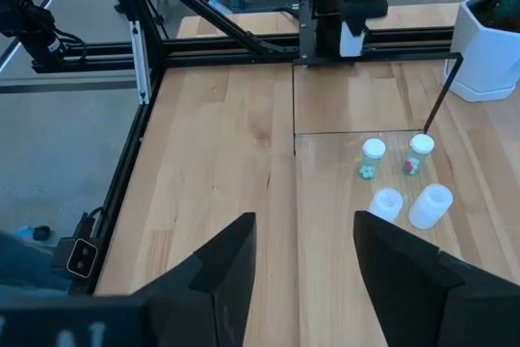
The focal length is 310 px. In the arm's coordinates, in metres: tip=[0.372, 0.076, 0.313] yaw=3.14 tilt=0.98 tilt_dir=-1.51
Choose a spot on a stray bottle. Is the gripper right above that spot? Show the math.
Stray bottle: at (422, 143)
Spot straight below the gripper: (313, 339)
Error right in the image ≈ 0.149 m
Error up in the image ≈ 0.208 m
Image right, in the arm's axes = (cos(yaw), sin(yaw)) = (cos(3.14), sin(3.14)) = (-1.000, 0.002)
Image up, in the arm's axes = (-sin(yaw), cos(yaw)) = (-0.002, -1.000)
Move = error right × image right + error up × image up = 0.149 × (-1.000, 0.002) + 0.208 × (-0.002, -1.000) = (-0.149, -0.208) m
New position = tip + move = (0.372, 0.076) + (-0.149, -0.208) = (0.223, -0.132) m
Distance to move = √((-0.149)² + (-0.208)²) = 0.256 m
Lined up (within 0.02 m)? 0.256 ≥ 0.02, so no
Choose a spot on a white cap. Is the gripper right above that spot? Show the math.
White cap: at (373, 148)
Spot straight below the gripper: (313, 339)
Error right in the image ≈ 0.087 m
Error up in the image ≈ 0.202 m
Image right, in the arm's axes = (cos(yaw), sin(yaw)) = (cos(3.14), sin(3.14)) = (-1.000, 0.002)
Image up, in the arm's axes = (-sin(yaw), cos(yaw)) = (-0.002, -1.000)
Move = error right × image right + error up × image up = 0.087 × (-1.000, 0.002) + 0.202 × (-0.002, -1.000) = (-0.087, -0.202) m
New position = tip + move = (0.372, 0.076) + (-0.087, -0.202) = (0.285, -0.126) m
Distance to move = √((-0.087)² + (-0.202)²) = 0.220 m
Lined up (within 0.02 m)? 0.220 ≥ 0.02, so no
